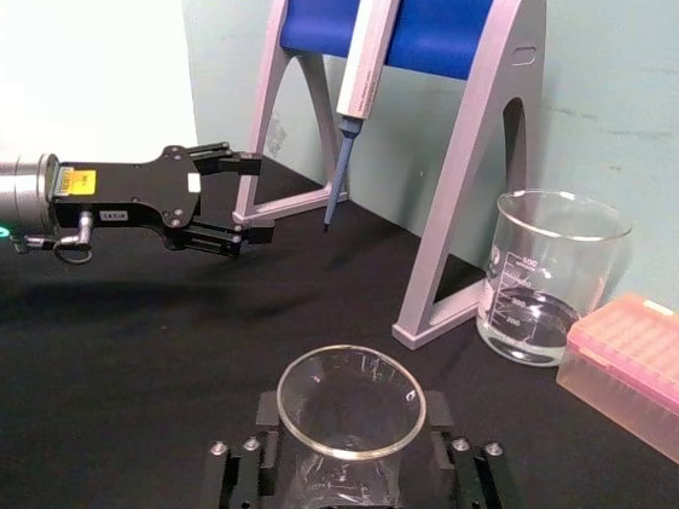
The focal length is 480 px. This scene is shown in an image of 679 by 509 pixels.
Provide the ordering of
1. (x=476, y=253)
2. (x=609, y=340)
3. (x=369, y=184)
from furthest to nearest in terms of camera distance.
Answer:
(x=369, y=184)
(x=476, y=253)
(x=609, y=340)

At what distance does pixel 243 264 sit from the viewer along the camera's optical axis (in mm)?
499

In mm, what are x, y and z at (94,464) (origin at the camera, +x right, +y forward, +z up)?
(-148, 281, -127)

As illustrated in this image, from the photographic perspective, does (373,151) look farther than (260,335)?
Yes

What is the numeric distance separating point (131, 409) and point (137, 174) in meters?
0.165

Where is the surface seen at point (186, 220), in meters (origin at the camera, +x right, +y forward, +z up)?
(-0.105, 0.326, 0.023)

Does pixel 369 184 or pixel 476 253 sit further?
pixel 369 184

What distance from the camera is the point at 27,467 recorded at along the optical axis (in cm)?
27.7

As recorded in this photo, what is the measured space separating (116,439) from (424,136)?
1.373ft

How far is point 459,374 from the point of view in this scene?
1.207 ft

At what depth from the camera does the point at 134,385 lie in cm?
34.0

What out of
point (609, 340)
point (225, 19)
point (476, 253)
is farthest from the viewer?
point (225, 19)

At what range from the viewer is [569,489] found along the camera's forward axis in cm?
28.4

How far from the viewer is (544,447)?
310mm

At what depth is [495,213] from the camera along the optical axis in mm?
485

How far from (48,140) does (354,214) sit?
26.31 inches

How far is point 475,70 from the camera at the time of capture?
328mm

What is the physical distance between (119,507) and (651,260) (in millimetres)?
411

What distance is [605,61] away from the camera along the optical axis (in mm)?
366

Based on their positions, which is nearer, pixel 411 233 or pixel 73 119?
pixel 411 233

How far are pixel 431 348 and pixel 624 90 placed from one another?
0.248 metres

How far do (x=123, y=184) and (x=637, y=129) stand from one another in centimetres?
38.1

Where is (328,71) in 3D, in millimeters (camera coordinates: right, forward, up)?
(-15, 619, 237)
